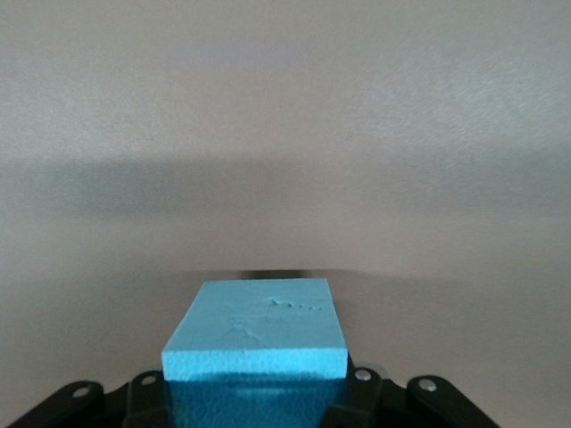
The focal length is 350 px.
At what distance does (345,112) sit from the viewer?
171 mm

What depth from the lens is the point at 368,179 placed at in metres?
0.18

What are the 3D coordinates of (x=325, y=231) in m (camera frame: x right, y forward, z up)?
(0.020, 0.183, -0.008)

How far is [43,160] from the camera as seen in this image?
0.604 feet

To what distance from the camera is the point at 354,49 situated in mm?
166

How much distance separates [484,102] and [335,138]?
2.93 inches

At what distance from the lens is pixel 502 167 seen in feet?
0.56

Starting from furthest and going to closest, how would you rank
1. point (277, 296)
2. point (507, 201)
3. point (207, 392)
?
point (507, 201), point (277, 296), point (207, 392)

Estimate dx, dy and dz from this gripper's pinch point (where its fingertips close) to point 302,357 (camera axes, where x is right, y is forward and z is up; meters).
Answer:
(0.015, -0.054, 0.014)

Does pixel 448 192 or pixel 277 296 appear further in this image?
pixel 448 192

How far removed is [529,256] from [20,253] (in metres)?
0.28

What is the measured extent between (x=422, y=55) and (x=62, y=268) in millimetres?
223

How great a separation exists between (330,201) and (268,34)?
0.287ft

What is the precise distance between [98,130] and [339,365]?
164mm

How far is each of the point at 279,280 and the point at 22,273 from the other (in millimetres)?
151

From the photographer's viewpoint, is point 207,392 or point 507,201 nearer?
point 207,392

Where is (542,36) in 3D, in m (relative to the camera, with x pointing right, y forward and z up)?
(0.119, 0.160, 0.084)

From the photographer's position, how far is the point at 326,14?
164 mm

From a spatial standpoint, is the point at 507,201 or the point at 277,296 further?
the point at 507,201

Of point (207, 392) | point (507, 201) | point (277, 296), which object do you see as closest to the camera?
point (207, 392)

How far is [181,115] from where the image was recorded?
0.18 metres

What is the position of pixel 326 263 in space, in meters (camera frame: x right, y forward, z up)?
(0.021, 0.186, -0.026)

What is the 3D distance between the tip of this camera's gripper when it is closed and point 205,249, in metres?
0.06

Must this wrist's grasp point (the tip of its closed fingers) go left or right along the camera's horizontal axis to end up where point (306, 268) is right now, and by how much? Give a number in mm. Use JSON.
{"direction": "right", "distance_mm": 21}

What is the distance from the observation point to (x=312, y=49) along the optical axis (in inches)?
6.57

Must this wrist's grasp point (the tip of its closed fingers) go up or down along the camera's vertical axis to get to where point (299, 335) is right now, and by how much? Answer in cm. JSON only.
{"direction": "up", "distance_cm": 1.9}

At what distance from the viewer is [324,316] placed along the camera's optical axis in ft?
0.43
